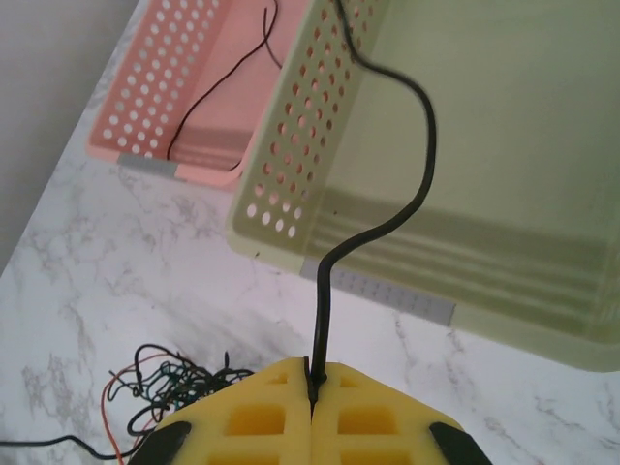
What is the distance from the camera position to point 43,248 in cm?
51.0

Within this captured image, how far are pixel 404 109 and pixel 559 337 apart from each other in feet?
0.67

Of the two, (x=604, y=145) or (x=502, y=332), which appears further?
(x=604, y=145)

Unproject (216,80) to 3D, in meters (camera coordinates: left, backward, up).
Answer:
(0.103, -0.421, 0.171)

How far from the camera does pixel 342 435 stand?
0.06 m

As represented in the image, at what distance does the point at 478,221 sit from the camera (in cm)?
24.5

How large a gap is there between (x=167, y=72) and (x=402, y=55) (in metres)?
0.25

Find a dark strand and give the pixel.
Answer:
[425,185]

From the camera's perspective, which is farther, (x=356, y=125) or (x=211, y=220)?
(x=211, y=220)

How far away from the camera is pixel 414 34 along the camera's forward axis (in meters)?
0.31

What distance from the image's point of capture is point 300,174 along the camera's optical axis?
28.2 cm

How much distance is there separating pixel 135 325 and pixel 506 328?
1.124ft

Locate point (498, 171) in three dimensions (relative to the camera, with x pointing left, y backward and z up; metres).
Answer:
(-0.122, -0.247, 0.041)

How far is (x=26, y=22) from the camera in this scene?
21.13 inches

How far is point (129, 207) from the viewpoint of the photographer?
0.44m

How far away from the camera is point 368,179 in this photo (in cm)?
29.1

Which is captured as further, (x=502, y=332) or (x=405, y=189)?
(x=405, y=189)

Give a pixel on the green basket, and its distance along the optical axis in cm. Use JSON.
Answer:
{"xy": [292, 127], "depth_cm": 26.3}

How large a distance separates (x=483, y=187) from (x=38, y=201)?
0.65 metres
